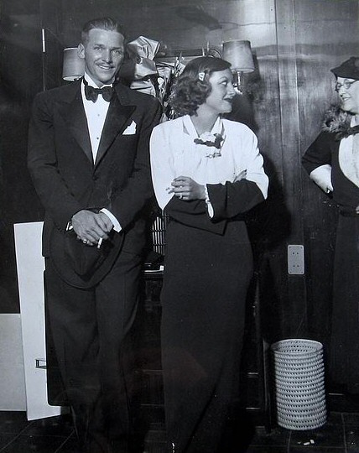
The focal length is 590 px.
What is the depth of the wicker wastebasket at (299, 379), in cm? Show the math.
Opposite edges: (297, 338), (303, 431)
Real span ~ 38.9 cm
Apparent span = sqrt((303 - 297)**2 + (431 - 338)**2) = 93 px
Depth = focal length * real span / apparent span = 590 * 38.9 / 93 = 246.8 cm
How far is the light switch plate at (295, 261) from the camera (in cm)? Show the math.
Opposite edges: (296, 244), (295, 275)
Real span ~ 13.4 cm
Apparent span = sqrt((296 - 295)**2 + (275 - 244)**2) = 31 px
Depth = focal length * real span / apparent span = 590 * 13.4 / 31 = 255.0 cm
